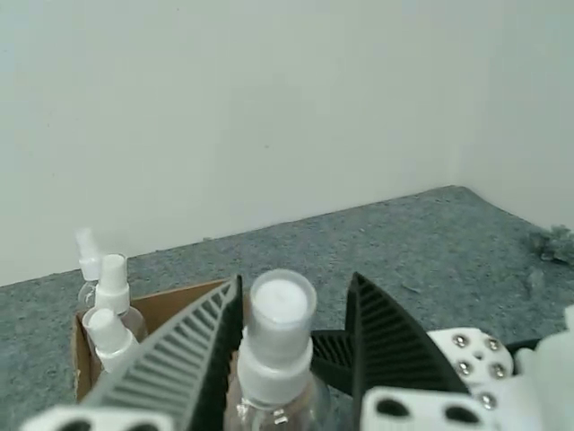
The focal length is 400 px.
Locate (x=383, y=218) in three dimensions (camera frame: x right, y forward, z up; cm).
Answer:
(16.9, 69.5, -0.3)

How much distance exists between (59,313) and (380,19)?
0.563 metres

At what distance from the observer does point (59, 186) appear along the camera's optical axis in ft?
1.513

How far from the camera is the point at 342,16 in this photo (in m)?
0.549

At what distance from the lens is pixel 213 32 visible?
474 mm

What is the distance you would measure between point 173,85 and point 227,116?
0.260 ft

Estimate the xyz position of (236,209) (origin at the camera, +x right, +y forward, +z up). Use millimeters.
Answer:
(-72, 600, 11)

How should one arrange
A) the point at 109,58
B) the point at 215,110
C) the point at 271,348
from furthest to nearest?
the point at 215,110 > the point at 109,58 > the point at 271,348

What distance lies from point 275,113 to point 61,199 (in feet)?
0.953

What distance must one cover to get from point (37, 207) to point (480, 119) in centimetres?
74.7

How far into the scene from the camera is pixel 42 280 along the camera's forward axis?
0.487m

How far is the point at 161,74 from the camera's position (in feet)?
1.523

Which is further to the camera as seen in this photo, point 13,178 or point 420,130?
point 420,130

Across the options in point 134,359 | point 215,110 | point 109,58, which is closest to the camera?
point 134,359

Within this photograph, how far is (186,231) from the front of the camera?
57.1 cm

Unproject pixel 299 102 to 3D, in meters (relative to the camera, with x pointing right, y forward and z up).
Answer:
(0.020, 0.575, 0.162)

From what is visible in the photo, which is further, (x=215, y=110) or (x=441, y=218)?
(x=441, y=218)

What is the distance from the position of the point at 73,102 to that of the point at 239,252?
27.2 cm

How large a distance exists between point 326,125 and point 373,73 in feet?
0.353

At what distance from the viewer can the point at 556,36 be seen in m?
0.632

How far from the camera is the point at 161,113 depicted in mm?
484

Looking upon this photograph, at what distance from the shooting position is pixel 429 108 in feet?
2.350
